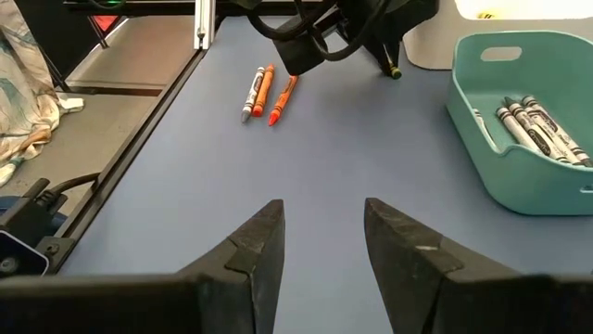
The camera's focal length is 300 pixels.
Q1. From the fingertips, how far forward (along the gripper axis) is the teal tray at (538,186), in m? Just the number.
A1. 0.065

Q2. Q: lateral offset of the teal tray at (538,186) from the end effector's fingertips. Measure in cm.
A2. right: 13.3

